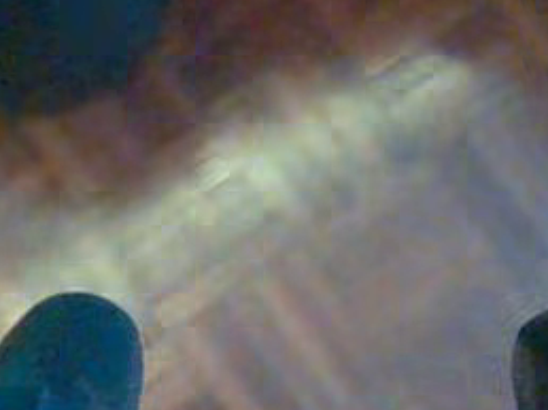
### What depth would a depth sensor at the camera report for point (224, 11)?
(A) 13cm (B) 23cm (C) 70cm (D) 41cm
C

### How far is point (243, 400) away from point (398, 168)?
(A) 8cm (B) 21cm (C) 5cm (D) 13cm
B

### Can you tell how far point (481, 41) is from the camera?
(A) 136cm (B) 70cm
B

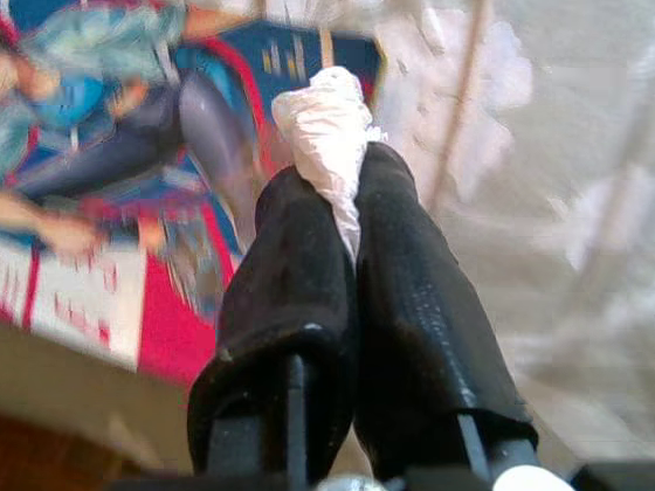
### What depth would a depth sensor at the camera report for point (525, 39)?
(A) 19cm (B) 42cm
A

### How far is point (563, 37) away from point (104, 15)?
(A) 9cm (B) 19cm
B

### Can you tell how far point (503, 99) is from the camera?
(A) 19cm (B) 46cm (C) 30cm (D) 12cm
A

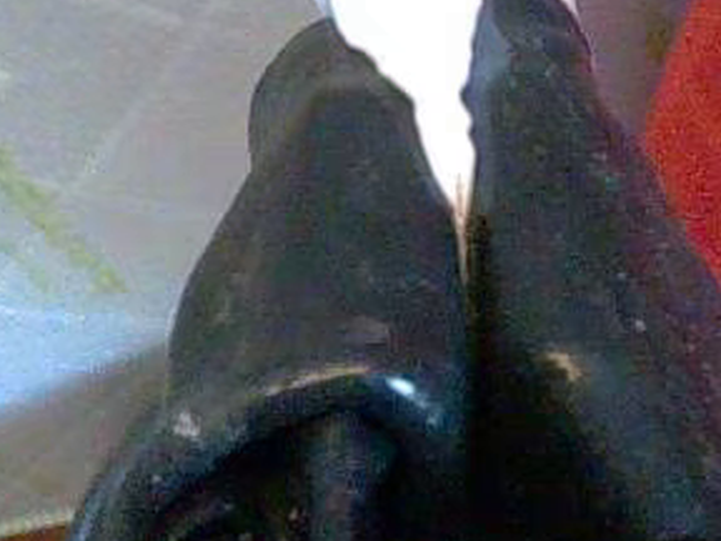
### What depth would a depth sensor at the camera report for point (86, 63)?
(A) 5cm (B) 34cm (C) 18cm (D) 10cm
B

### How far is point (86, 63) away from point (43, 396)?
(A) 49cm (B) 30cm
B

### Can you tell how far point (461, 529) is from the camera?
(A) 3cm (B) 6cm
B

